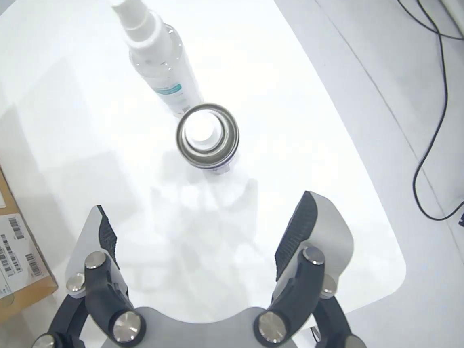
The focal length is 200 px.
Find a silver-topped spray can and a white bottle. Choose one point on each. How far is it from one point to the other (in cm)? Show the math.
Silver-topped spray can: at (208, 134), depth ~ 11.9 cm
White bottle: at (158, 55), depth ~ 12.7 cm
Offset in the image plane ~ 6.5 cm
Depth offset = 12.7 - 11.9 = 0.8 cm
Straight-line distance = sqrt(offset in the image plane**2 + depth offset**2) = sqrt(6.5**2 + 0.8**2) = 6.5 cm
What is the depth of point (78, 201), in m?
0.251
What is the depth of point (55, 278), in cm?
26.1
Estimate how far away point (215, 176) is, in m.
0.225
